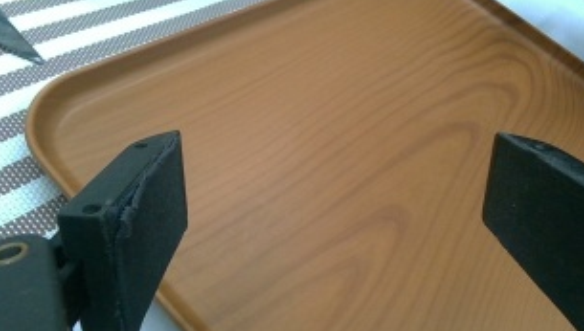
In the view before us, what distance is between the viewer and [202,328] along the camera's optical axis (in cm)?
14.5

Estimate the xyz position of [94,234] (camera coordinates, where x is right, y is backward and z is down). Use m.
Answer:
(-0.031, -0.065, 0.011)

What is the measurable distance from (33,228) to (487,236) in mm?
204

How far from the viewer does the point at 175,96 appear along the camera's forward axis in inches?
7.96

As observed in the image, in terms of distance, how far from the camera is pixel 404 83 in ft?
0.879

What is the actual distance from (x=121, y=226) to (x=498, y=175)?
8.2 centimetres

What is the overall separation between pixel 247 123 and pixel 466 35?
225 millimetres

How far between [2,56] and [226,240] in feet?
0.450

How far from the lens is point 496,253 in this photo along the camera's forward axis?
0.681ft

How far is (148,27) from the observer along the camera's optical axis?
0.232m

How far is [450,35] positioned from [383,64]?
3.57 inches

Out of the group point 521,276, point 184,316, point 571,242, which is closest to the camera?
point 571,242

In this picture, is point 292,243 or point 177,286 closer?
point 177,286

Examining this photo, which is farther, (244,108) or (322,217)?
(244,108)

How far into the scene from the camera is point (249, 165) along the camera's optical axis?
19.2 cm

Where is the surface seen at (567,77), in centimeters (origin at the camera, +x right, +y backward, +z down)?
(23.3, -34.6, -7.5)

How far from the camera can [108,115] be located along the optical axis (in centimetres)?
18.3

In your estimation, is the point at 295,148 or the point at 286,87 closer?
the point at 295,148

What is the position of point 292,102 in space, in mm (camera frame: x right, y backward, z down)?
(0, -225, -35)

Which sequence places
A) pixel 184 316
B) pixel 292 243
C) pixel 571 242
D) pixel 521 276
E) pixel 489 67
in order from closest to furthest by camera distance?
pixel 571 242 → pixel 184 316 → pixel 292 243 → pixel 521 276 → pixel 489 67

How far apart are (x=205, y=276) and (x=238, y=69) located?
0.385 ft

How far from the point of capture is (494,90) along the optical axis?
29.7cm

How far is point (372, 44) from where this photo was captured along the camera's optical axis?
283mm
